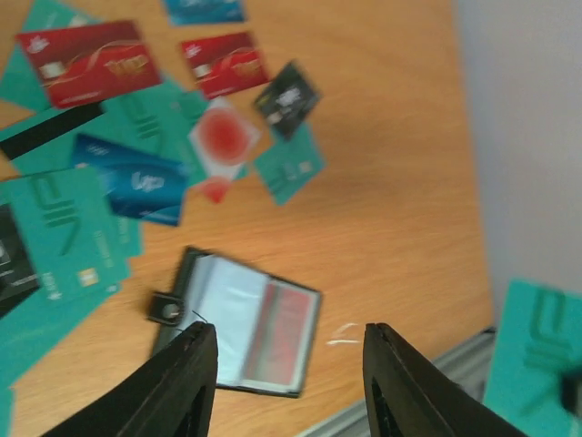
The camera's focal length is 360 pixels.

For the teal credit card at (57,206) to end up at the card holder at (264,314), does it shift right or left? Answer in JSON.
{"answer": "right"}
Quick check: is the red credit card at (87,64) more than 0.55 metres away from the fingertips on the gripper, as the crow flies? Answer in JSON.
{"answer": false}
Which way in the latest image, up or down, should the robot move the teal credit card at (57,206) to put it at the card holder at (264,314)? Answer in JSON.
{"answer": "down"}
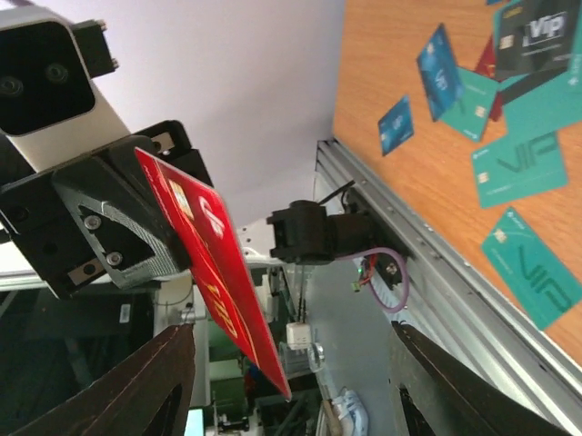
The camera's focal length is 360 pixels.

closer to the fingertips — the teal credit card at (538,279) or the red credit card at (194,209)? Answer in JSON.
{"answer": "red credit card"}
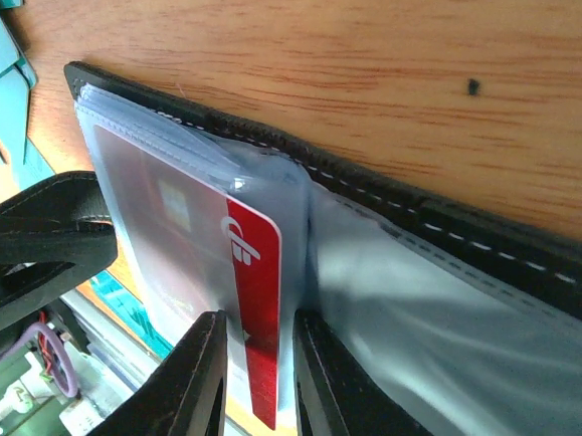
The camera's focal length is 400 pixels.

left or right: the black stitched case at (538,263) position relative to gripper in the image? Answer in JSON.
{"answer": "right"}
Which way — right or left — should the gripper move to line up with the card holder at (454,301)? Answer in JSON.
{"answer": "right"}
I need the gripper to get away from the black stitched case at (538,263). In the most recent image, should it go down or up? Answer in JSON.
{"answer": "down"}
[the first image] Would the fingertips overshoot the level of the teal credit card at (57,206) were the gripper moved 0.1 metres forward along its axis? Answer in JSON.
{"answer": false}
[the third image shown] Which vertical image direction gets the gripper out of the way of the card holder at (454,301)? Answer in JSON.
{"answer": "down"}
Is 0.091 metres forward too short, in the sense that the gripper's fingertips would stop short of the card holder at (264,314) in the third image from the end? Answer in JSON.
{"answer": true}
